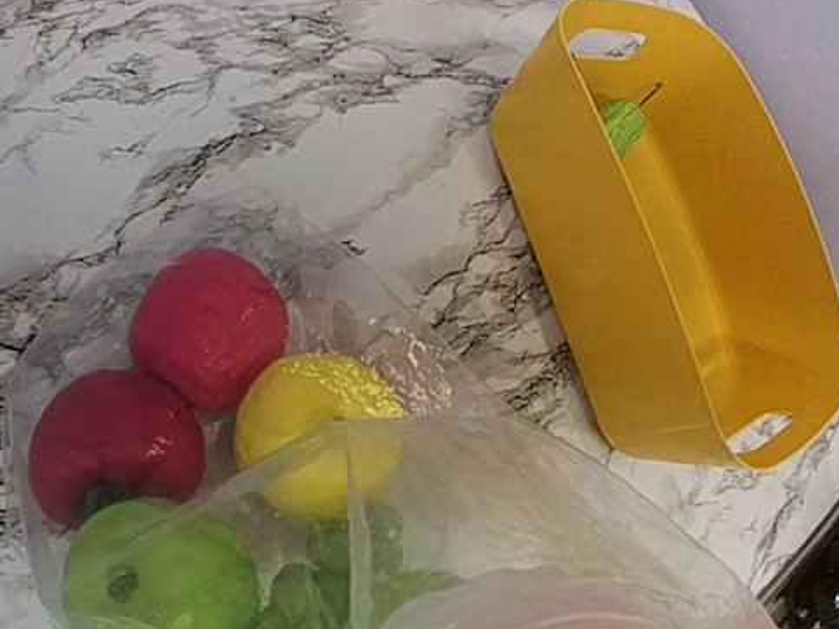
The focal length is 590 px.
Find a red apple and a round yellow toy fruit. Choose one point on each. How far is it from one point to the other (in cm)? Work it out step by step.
Red apple: at (211, 324), depth ≈ 24.4 cm
Round yellow toy fruit: at (303, 393), depth ≈ 23.8 cm
Offset across the image ≈ 5.0 cm
Depth offset = 24.4 − 23.8 = 0.6 cm
Total distance = √(offset across the image² + depth offset²) = √(5.0² + 0.6²) = 5.0 cm
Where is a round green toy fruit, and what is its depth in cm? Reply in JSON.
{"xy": [160, 589], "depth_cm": 18.3}
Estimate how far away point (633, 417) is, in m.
0.33
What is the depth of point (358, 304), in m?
0.34
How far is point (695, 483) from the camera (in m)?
0.41
